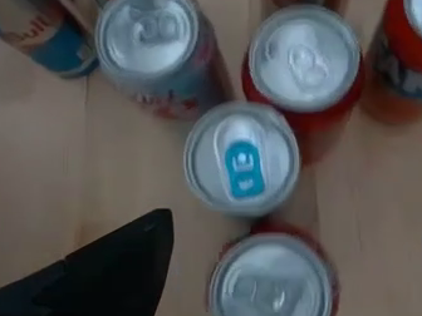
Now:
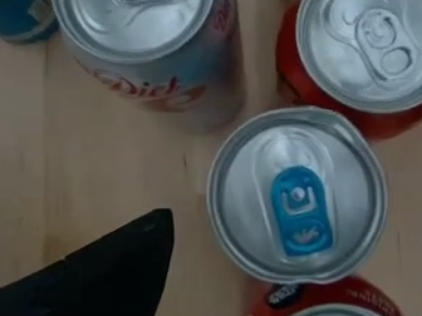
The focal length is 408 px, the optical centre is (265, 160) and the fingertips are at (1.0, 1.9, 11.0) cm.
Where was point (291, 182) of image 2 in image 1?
[237, 149]
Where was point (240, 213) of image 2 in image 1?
[206, 170]
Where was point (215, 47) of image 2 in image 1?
[199, 70]
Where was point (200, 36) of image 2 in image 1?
[188, 64]
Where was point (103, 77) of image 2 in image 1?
[125, 91]
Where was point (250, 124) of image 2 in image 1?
[214, 115]
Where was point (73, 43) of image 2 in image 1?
[107, 69]
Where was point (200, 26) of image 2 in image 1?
[187, 57]
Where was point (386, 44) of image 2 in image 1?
[307, 65]
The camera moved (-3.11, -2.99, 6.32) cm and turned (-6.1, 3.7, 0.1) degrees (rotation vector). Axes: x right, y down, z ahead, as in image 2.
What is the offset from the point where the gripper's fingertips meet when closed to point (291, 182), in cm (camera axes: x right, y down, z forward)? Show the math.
In image 1: (237, 149)
Lens distortion: small
With the camera's turn undone = (237, 149) rotated by (6.1, -3.7, -0.1) degrees = (210, 105)
Disparity in x = 210 − 291 = -81 px
Pixels from centre = 210 − 265 = -55 px
Depth = (focal length × move right − pixels from centre × move ahead) / disparity = (408 × (-3.11) − (-55) × 6.32) / (-81) = (-1268.88 − (-347.6)) / (-81) = -921.28 / (-81) = 11.4 cm
Right of the camera = (x − centre x) × depth / focal length = (291 − 265) × 11.4 / 408 = 0.7 cm
Down from the camera = (y − centre y) × depth / focal length = (182 − 160) × 11.4 / 408 = 0.6 cm
From the fingertips = (right, down, depth) − fingertips = (0.7, 0.6, 11.4) − (1.0, 1.9, 11.0) = (-0.3, -1.3, 0.4) cm
Is that point where the fingertips would close? maybe
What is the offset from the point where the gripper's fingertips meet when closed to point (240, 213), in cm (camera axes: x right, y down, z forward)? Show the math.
In image 1: (206, 170)
Lens distortion: small
With the camera's turn undone = (206, 170) rotated by (6.1, -3.7, -0.1) degrees = (179, 126)
Disparity in y = 126 − 213 = -87 px
Pixels from centre = 126 − 160 = -34 px
Depth = (focal length × move down − pixels from centre × move ahead) / disparity = (408 × (-2.99) − (-34) × 6.32) / (-87) = (-1219.92 − (-214.88)) / (-87) = -1005.04 / (-87) = 11.6 cm
Right of the camera = (x − centre x) × depth / focal length = (240 − 265) × 11.6 / 408 = -0.7 cm
Down from the camera = (y − centre y) × depth / focal length = (213 − 160) × 11.6 / 408 = 1.5 cm
From the fingertips = (right, down, depth) − fingertips = (-0.7, 1.5, 11.6) − (1.0, 1.9, 11.0) = (-1.7, -0.4, 0.6) cm
Is that point where the fingertips would close? maybe
